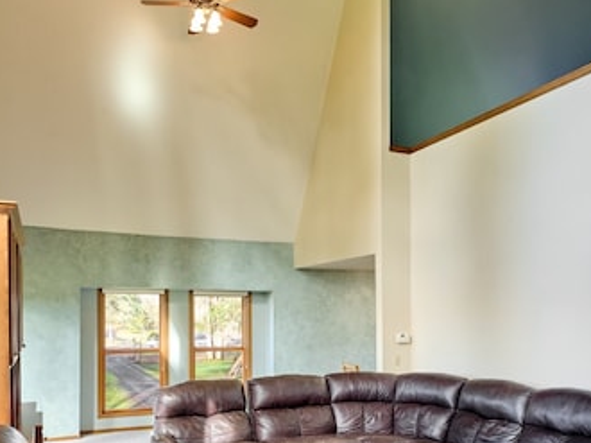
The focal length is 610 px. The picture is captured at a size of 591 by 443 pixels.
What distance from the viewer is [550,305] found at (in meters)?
5.09

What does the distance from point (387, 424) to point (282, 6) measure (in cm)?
454

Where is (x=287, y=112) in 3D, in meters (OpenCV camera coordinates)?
(-0.11, -1.34, 7.59)

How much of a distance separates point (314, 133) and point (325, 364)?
3354 mm

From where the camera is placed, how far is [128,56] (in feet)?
21.2

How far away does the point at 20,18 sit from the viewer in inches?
233

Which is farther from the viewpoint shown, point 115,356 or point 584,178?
point 115,356

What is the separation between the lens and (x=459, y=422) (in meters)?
5.20

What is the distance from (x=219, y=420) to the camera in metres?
5.26

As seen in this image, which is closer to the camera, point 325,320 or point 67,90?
point 67,90

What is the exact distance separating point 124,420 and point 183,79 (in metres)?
4.32

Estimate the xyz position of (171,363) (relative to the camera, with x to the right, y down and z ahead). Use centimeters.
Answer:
(-168, 190, 813)

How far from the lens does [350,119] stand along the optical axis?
7236mm

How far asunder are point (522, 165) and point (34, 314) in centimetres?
556

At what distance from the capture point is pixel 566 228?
4.97 m

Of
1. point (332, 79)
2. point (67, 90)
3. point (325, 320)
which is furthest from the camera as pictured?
point (325, 320)

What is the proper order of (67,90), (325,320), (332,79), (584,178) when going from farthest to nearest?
1. (325,320)
2. (332,79)
3. (67,90)
4. (584,178)

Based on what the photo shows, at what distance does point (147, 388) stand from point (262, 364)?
1.64 m

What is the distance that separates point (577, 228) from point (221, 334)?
5183 millimetres

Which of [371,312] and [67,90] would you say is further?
[371,312]

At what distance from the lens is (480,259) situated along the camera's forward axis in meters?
5.85

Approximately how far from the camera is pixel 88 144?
6.82 m

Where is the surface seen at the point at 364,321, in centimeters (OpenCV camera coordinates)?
(103, 153, 932)
